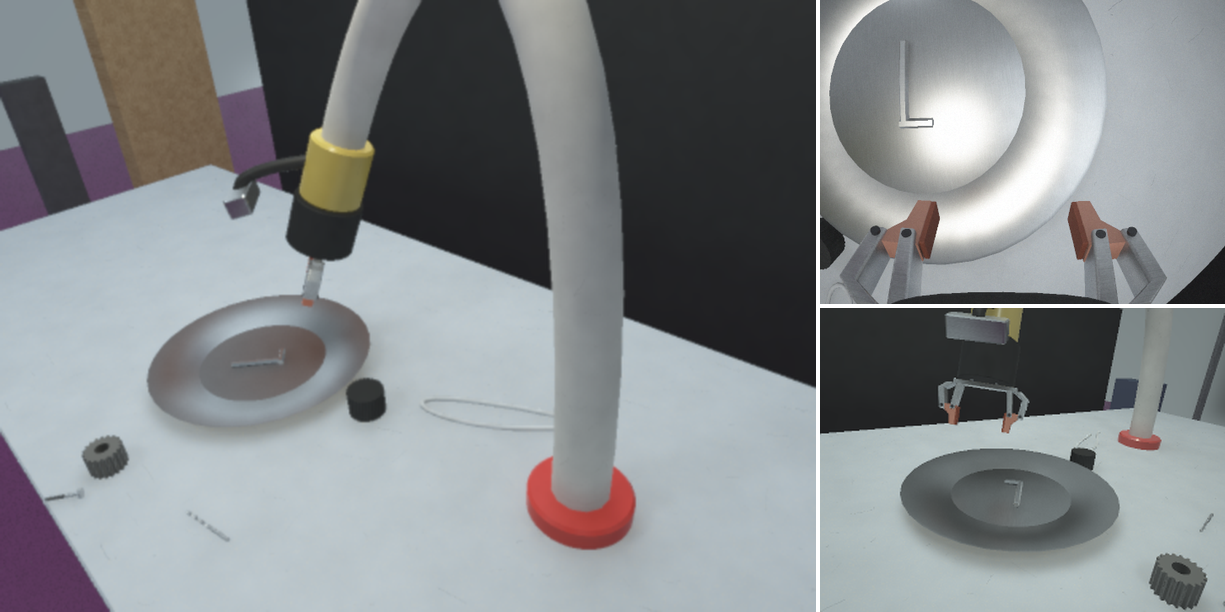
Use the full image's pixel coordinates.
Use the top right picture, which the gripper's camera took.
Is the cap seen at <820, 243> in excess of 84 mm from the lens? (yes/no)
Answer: Yes
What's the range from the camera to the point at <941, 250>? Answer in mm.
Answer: Maybe 176 mm.
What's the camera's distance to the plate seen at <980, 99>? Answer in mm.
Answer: I'd estimate 169 mm.
